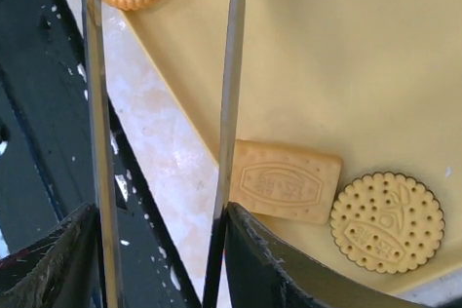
### Work out how far left or right the rectangular biscuit at (286, 175) is from the claw. (in meters)
0.060 right

### How much distance separates the camera from the rectangular biscuit at (286, 175)? (in meters) Just the number.
0.209

### What lateral correction lines the TCP up with the brown biscuit at (386, 216)? (in meters)
0.106 right

